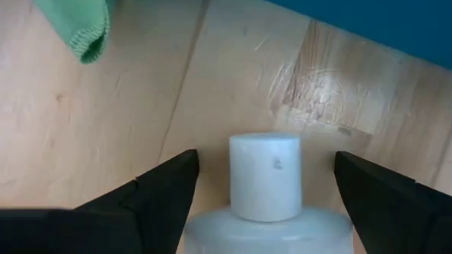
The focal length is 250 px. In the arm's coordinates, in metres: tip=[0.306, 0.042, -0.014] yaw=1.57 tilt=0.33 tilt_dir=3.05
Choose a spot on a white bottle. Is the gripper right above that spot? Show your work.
White bottle: at (266, 226)
Where the gripper would land: (267, 159)
Offset right in the image ≈ -0.004 m
Offset up in the image ≈ -0.016 m
Image right, in the arm's axes = (cos(yaw), sin(yaw)) = (cos(1.57), sin(1.57)) = (0.001, 1.000)
Image up, in the arm's axes = (-sin(yaw), cos(yaw)) = (-1.000, 0.001)
Move = offset right * image right + offset up * image up = -0.004 * (0.001, 1.000) + (-0.016) * (-1.000, 0.001) = (0.016, -0.004) m
New position = tip + move = (0.306, 0.042) + (0.016, -0.004) = (0.322, 0.038) m
Length of the move = sqrt(0.016^2 + (-0.004)^2) = 0.016 m
Lined up (within 0.02 m)? 0.016 < 0.02, so yes
